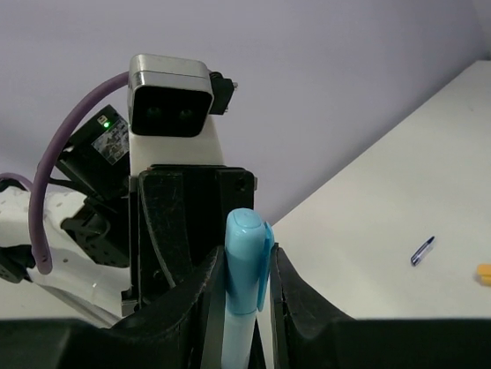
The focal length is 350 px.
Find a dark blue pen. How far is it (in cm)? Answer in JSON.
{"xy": [427, 245], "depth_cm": 45.1}
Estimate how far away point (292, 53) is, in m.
0.663
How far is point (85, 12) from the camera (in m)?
0.560
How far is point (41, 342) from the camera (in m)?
0.033
